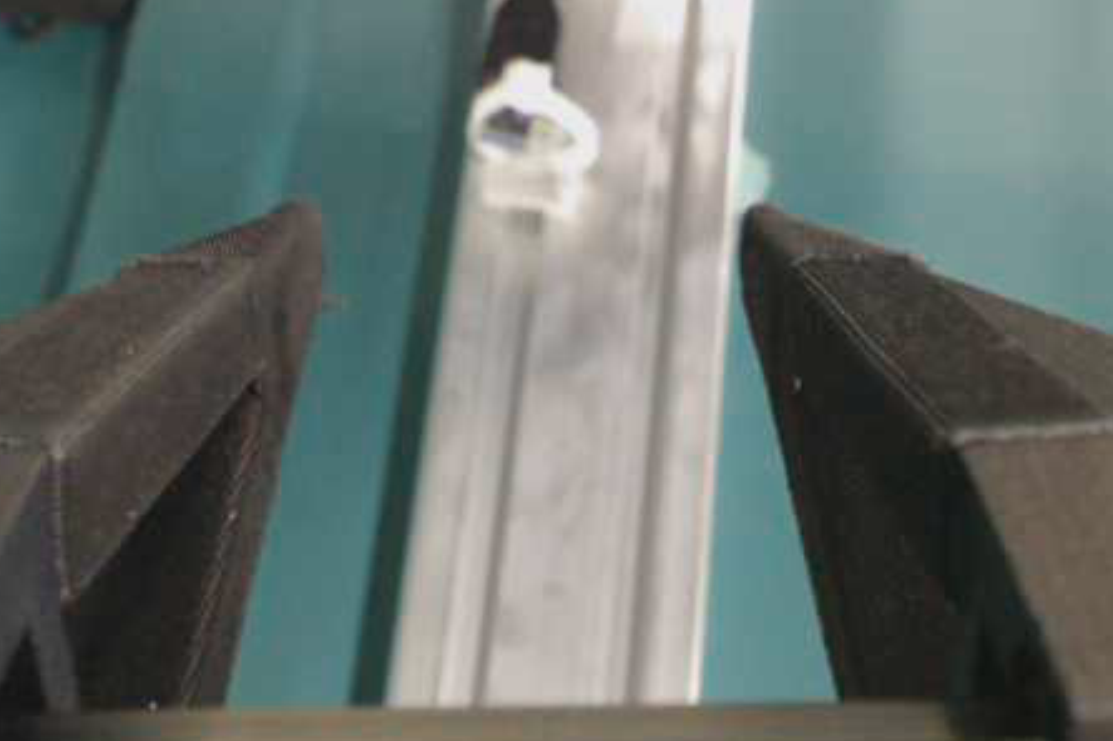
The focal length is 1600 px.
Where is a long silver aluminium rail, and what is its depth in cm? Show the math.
Position in the image: (556, 589)
Edges: (451, 272), (727, 294)
Span in pixels = √((727 − 451)² + (294 − 272)²) = 277 px
Physical span ≈ 6.0 cm
Depth = focal length × physical span / span in pixels = 1600 × 6.0 / 277 = 34.7 cm
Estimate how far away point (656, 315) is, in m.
0.343
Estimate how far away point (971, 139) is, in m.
0.388
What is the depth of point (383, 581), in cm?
33.7
